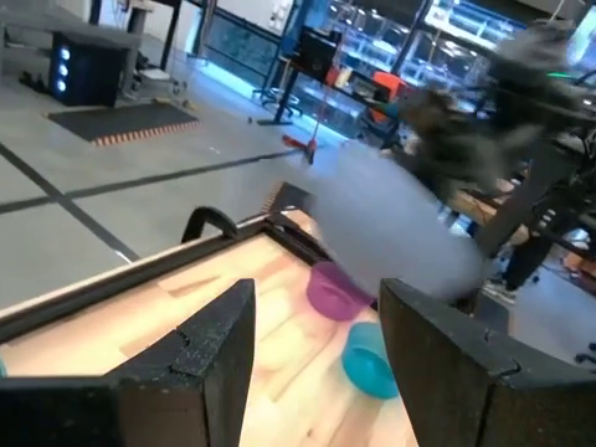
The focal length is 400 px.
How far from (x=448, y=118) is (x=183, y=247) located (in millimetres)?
469

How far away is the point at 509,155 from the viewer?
412 millimetres

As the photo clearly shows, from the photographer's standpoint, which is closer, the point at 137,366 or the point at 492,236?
the point at 137,366

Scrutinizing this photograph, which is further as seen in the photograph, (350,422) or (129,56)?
(129,56)

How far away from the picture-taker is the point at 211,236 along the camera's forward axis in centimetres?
75.5

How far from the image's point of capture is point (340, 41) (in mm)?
4582

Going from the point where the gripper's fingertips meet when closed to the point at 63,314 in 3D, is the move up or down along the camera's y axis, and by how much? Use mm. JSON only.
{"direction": "down", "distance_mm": 92}

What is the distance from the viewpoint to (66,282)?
1.68 meters

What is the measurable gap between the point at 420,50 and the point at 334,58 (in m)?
0.93

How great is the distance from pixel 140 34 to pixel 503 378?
4321 mm

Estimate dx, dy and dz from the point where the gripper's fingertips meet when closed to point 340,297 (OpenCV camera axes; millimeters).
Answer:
(73, 118, 642)

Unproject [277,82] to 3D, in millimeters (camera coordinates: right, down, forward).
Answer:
(-274, -1830, 5227)

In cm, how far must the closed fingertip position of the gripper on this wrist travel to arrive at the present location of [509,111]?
37.2

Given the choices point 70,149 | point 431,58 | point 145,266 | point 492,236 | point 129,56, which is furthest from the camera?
point 431,58

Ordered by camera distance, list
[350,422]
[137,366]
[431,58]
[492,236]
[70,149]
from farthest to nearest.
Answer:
[431,58], [70,149], [492,236], [350,422], [137,366]

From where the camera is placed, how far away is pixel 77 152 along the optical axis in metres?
2.69

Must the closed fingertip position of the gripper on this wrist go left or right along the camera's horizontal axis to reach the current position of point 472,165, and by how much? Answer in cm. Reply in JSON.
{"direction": "right", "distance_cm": 15.7}

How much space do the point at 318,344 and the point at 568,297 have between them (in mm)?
4321

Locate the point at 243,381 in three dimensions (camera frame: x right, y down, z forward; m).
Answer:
(-0.012, 0.034, 0.086)

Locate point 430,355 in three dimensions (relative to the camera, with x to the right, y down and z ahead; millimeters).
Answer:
(25, 25, 78)

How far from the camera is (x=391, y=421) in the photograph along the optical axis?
0.55 m

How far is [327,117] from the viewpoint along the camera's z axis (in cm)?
494.0

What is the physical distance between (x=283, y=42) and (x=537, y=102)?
16.443 ft

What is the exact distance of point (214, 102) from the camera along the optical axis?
506.3 centimetres

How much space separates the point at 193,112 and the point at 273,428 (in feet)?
14.55

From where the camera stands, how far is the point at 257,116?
518.8cm

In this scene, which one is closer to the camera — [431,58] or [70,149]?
[70,149]
